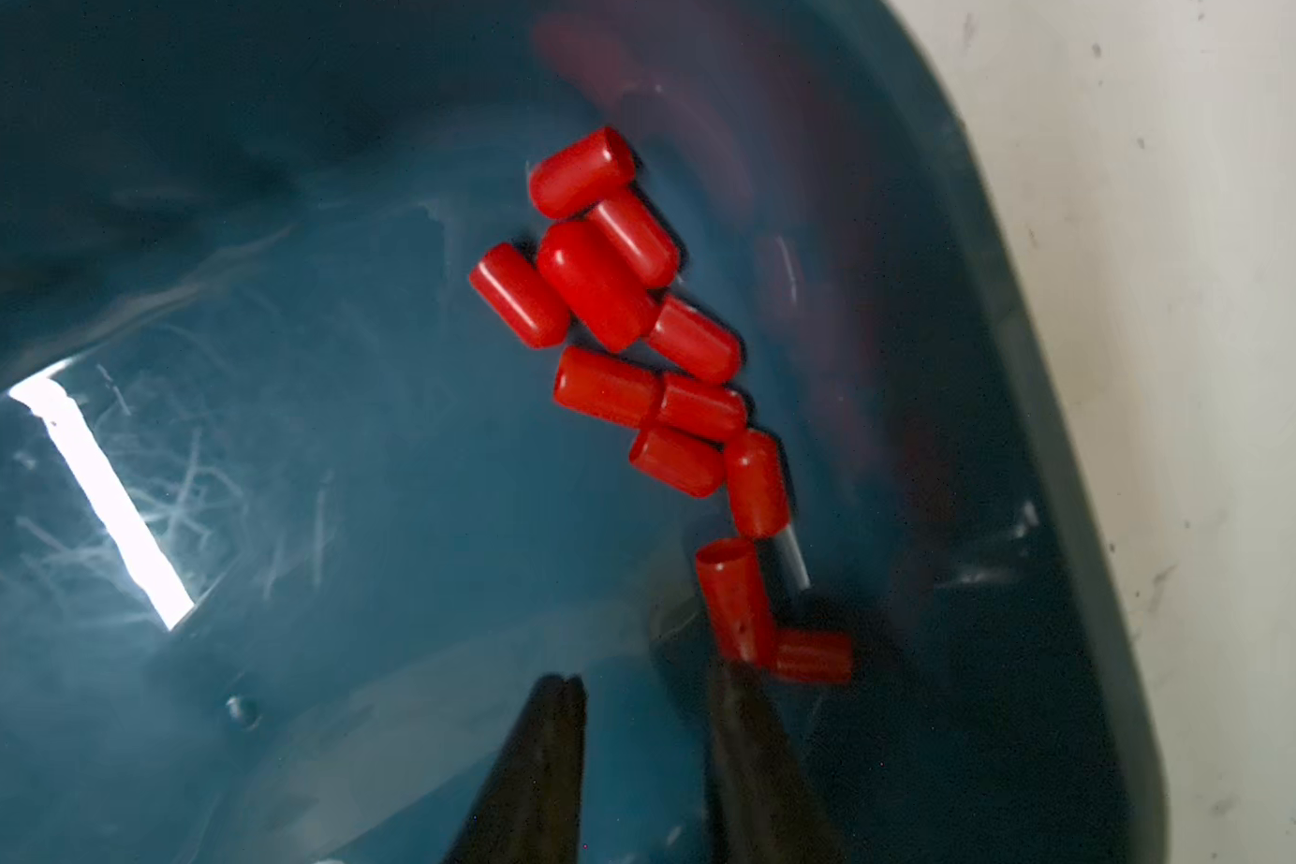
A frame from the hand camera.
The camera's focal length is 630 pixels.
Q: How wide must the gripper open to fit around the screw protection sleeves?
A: 1.2 centimeters.
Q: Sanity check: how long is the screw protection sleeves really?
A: 2.4 centimeters.
